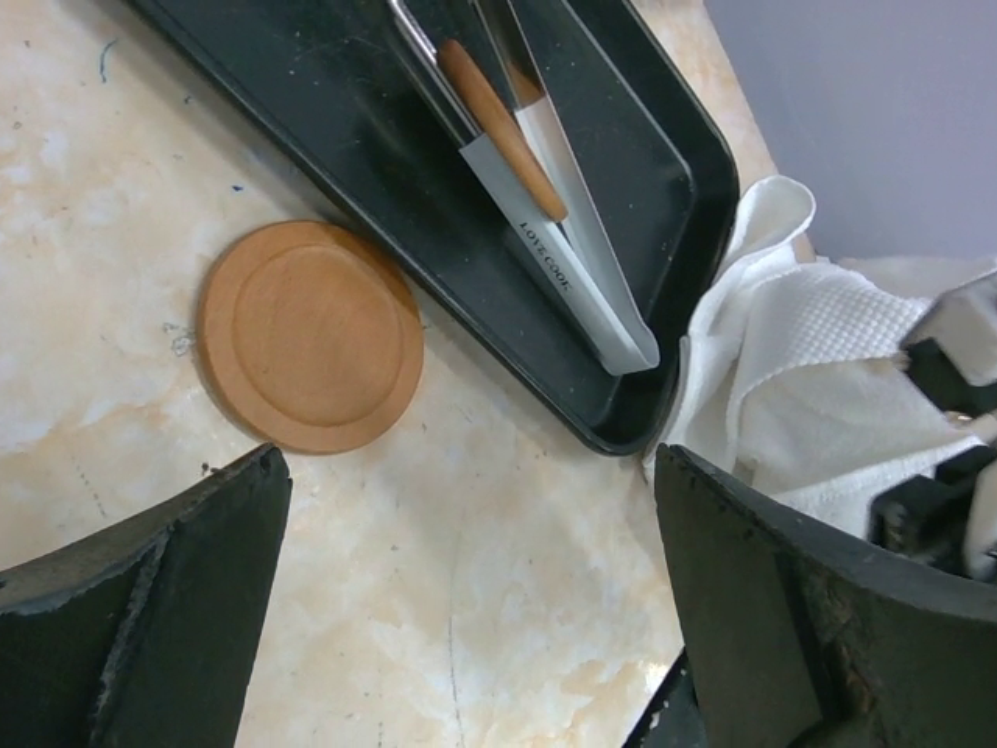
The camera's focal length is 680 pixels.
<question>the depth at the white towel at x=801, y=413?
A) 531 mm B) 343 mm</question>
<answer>B)</answer>
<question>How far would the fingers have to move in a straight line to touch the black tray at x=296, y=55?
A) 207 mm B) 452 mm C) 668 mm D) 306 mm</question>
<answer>A)</answer>
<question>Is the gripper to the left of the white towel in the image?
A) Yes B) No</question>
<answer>A)</answer>
